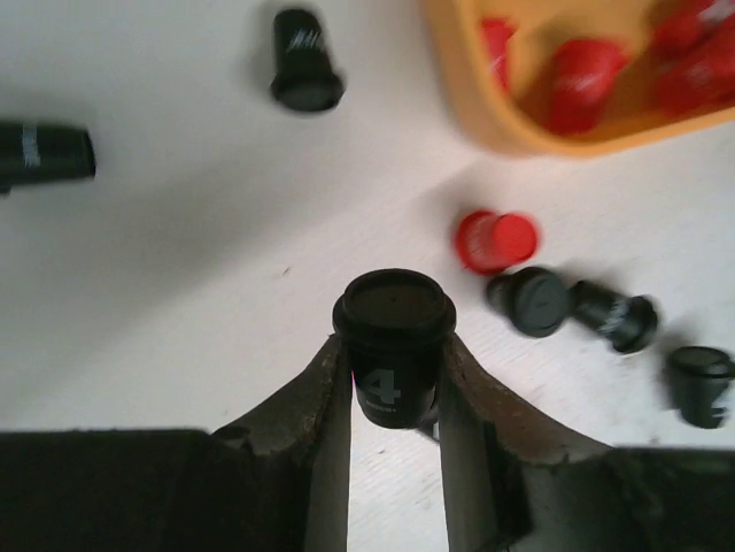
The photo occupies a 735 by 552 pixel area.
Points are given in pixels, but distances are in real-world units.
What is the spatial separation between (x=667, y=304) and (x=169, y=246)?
0.966 ft

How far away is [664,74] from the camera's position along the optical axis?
0.25m

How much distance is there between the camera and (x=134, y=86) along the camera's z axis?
220 millimetres

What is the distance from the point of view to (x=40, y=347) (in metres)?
0.22

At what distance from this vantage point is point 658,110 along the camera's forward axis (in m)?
0.26

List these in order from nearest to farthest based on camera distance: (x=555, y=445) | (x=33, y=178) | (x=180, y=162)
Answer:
(x=555, y=445), (x=33, y=178), (x=180, y=162)

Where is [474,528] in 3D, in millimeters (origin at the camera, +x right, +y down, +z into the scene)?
(19, 45, 80)

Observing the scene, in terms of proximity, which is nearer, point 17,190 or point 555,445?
point 555,445

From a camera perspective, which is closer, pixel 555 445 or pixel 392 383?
pixel 555 445

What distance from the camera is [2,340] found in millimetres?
216

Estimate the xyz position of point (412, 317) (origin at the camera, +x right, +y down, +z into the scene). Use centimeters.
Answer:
(1.2, 1.1, 12.3)

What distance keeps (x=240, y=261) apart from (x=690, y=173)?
0.908 ft

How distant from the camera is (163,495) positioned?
0.116ft

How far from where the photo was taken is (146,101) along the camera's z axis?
0.22m

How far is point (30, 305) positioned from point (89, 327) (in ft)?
0.09

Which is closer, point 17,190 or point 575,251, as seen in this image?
point 17,190

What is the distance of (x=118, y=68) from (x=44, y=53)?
3.3cm

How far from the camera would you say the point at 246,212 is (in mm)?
232

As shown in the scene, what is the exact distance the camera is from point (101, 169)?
0.22 metres

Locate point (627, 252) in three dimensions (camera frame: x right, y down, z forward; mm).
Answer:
(158, -16, 272)

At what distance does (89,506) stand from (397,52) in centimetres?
25.1

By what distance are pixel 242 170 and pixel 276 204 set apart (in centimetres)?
2.4

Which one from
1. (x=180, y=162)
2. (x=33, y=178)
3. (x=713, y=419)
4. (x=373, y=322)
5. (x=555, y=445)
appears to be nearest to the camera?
(x=555, y=445)
